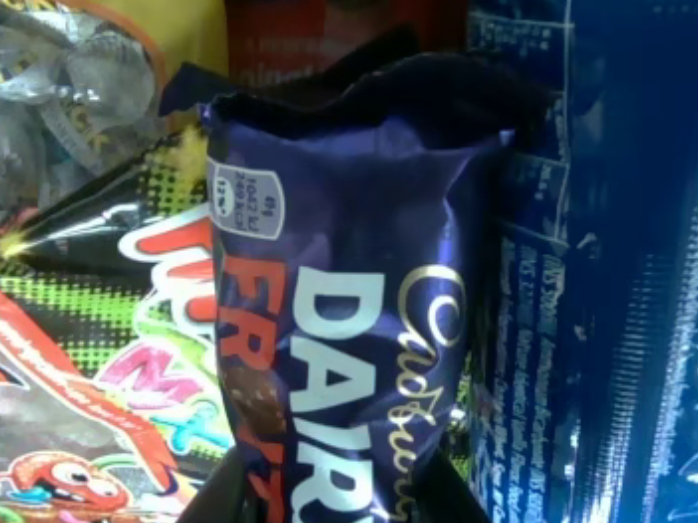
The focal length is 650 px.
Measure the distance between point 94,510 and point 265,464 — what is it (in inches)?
3.56

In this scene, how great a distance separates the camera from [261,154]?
64mm

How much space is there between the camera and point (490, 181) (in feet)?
0.222

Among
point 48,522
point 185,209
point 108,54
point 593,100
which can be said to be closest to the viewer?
point 593,100

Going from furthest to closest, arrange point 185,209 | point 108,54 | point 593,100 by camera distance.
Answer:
point 108,54
point 185,209
point 593,100

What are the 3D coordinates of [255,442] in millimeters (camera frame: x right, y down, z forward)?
(-11, 21, 75)

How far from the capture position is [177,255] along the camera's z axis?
0.089 m

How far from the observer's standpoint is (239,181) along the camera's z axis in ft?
0.215

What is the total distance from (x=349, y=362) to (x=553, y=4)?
41 mm

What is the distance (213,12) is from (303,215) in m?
0.060

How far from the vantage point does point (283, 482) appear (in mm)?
75

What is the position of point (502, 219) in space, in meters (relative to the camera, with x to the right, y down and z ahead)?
(0.017, -0.005, 0.073)

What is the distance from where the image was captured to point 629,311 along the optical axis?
6.8 cm

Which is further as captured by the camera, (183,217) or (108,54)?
(108,54)

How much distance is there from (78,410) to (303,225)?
72 millimetres

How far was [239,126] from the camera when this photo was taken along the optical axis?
6.5cm

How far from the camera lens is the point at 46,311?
9.3 cm

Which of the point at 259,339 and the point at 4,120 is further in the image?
the point at 4,120

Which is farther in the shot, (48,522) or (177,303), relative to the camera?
(48,522)

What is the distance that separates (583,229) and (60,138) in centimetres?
8.9

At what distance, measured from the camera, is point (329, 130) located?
6.3 centimetres

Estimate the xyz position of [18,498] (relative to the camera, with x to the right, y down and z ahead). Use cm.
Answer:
(-7.4, 5.3, 14.2)

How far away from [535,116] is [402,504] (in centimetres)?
4.5
